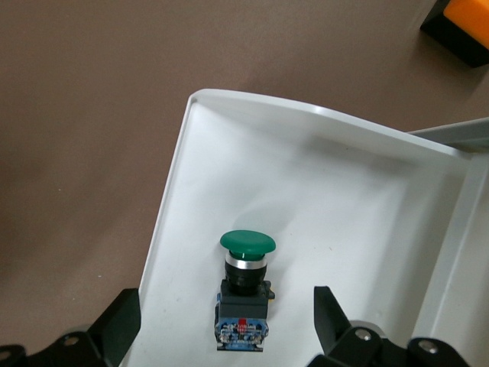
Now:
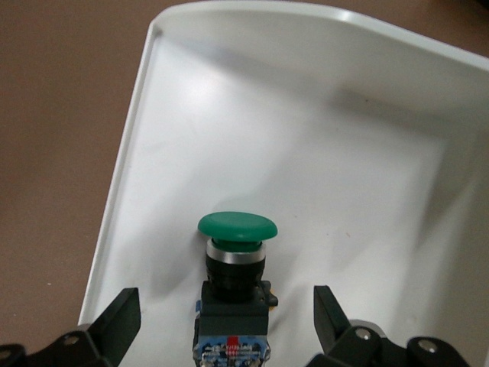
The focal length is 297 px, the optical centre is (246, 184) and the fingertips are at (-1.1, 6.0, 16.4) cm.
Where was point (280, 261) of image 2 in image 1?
[278, 266]
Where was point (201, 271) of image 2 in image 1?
[221, 272]
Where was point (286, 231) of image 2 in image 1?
[283, 244]
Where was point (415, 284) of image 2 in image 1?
[381, 288]
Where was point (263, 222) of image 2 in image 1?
[266, 240]
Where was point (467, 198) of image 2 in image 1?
[426, 220]
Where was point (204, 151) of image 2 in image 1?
[224, 184]
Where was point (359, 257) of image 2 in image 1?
[339, 265]
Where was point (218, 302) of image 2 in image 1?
[233, 295]
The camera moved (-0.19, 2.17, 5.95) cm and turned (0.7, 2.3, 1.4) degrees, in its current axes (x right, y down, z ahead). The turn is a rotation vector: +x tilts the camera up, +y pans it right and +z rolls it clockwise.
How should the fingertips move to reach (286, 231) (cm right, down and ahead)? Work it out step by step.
Same point in image 1: (283, 244)
Lens distortion: small
Without the rotation = (283, 244) rotated by (-0.7, -2.3, -1.4) degrees = (273, 247)
Shift in y = 247 - 231 = 16 px
Pixels from centre = 247 - 184 = 63 px
Depth = (focal length × move down - pixels from centre × move ahead) / shift = (297 × 2.17 - 63 × 5.95) / 16 = (644.49 - 374.85) / 16 = 269.64 / 16 = 16.9 cm
Right of the camera = (x - centre x) × depth / focal length = (286 - 246) × 16.9 / 297 = 2.3 cm
Down from the camera = (y - centre y) × depth / focal length = (231 - 184) × 16.9 / 297 = 2.7 cm
From the fingertips = (right, down, depth) - fingertips = (2.3, 2.7, 16.9) - (-1.1, 6.0, 16.4) = (3.4, -3.3, 0.5) cm
Would the fingertips close on that exact spot? no
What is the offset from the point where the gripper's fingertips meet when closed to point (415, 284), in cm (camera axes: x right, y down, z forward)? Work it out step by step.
Same point in image 1: (381, 288)
Lens distortion: small
Without the rotation = (381, 288) rotated by (-0.7, -2.3, -1.4) degrees = (370, 287)
Shift in x = 370 - 415 = -45 px
Pixels from centre = 370 - 246 = 124 px
Depth = (focal length × move right - pixels from centre × move ahead) / shift = (297 × (-0.19) - 124 × 5.95) / (-45) = (-56.43 - 737.8) / (-45) = -794.23 / (-45) = 17.6 cm
Right of the camera = (x - centre x) × depth / focal length = (415 - 246) × 17.6 / 297 = 10.0 cm
Down from the camera = (y - centre y) × depth / focal length = (284 - 184) × 17.6 / 297 = 5.9 cm
From the fingertips = (right, down, depth) - fingertips = (10.0, 5.9, 17.6) - (-1.1, 6.0, 16.4) = (11.1, -0.1, 1.2) cm
Would the fingertips close on that exact spot? no
